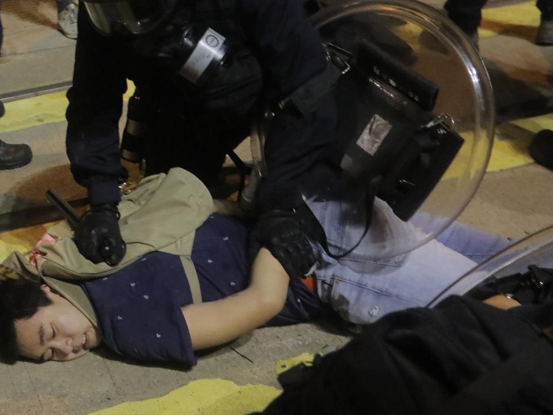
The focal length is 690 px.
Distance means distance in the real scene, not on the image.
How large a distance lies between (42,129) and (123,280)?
38.4 inches

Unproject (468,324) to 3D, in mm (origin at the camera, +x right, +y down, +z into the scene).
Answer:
(218, 132, 774)

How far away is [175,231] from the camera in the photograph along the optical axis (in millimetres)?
1369

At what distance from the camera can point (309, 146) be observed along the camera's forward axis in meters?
1.38

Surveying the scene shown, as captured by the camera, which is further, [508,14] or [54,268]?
[508,14]

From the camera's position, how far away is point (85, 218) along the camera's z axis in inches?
55.6

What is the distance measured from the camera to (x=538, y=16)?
9.22ft

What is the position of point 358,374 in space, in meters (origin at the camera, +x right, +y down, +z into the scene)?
(0.09, 0.18, 0.75)

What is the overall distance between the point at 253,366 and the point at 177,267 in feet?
0.80

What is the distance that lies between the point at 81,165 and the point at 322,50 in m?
0.54

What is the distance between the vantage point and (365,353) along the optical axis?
758mm

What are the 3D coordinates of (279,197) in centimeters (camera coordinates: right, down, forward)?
(1, -2, 139)

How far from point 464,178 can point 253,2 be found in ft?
1.89

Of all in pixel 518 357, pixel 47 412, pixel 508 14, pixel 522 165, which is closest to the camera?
pixel 518 357

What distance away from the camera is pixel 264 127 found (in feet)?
4.77

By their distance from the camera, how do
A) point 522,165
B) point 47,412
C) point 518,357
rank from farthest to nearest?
point 522,165 > point 47,412 > point 518,357

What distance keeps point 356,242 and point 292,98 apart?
1.06 feet

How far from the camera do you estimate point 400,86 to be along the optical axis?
1.37 metres

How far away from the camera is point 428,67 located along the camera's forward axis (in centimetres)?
144

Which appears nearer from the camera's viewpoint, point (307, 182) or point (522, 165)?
point (307, 182)

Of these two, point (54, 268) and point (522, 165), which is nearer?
point (54, 268)

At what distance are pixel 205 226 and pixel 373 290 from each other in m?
0.37

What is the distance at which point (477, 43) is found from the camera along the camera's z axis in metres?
2.55
